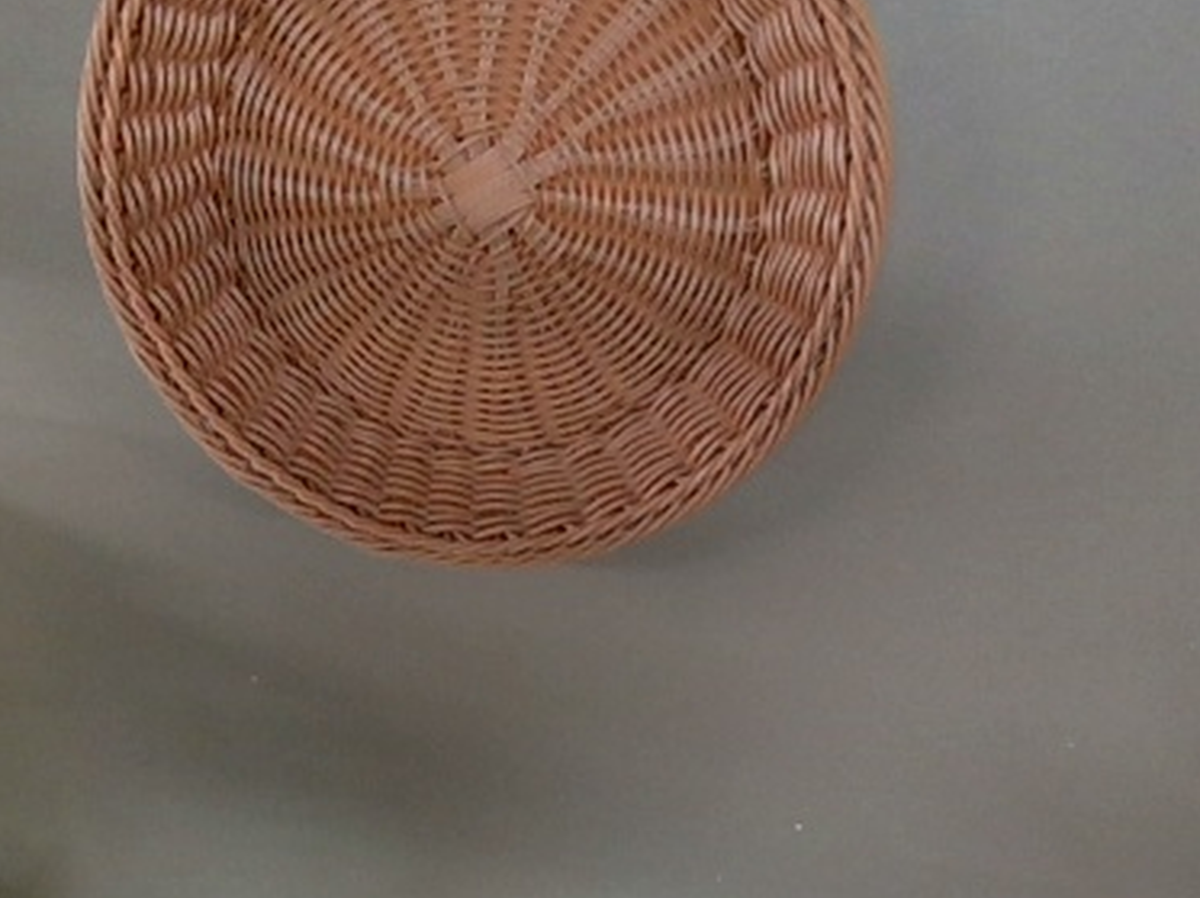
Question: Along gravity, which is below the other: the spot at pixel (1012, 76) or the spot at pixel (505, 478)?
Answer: It's the spot at pixel (1012, 76).

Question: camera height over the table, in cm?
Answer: The camera is at 51.8 cm.

